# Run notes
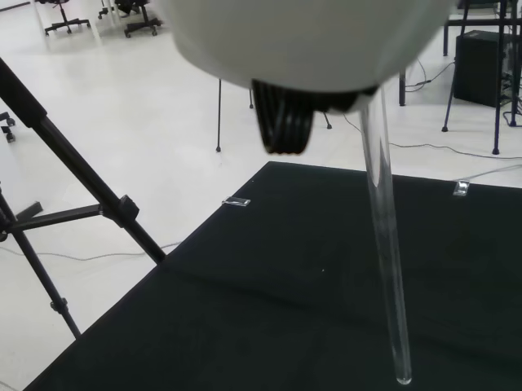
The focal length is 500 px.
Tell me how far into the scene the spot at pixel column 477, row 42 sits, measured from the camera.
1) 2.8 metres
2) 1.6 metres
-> 1
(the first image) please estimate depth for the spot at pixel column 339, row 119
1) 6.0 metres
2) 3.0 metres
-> 2
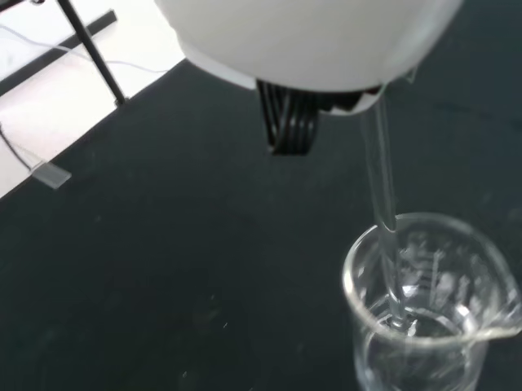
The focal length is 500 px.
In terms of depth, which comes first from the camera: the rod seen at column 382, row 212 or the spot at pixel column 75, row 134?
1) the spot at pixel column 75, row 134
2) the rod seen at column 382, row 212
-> 2
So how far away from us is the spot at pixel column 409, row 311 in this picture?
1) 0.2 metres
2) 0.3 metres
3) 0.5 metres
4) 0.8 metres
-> 2
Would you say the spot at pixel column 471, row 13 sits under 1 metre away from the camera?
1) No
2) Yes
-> 2
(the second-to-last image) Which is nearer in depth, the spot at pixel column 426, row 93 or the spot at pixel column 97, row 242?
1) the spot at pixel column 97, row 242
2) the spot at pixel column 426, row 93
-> 1
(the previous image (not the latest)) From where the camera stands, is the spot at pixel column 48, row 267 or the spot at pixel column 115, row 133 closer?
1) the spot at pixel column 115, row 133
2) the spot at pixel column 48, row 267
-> 2
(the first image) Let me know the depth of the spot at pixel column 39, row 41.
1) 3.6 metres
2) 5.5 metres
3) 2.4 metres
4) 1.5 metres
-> 2
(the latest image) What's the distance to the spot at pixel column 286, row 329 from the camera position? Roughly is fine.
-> 0.3 metres
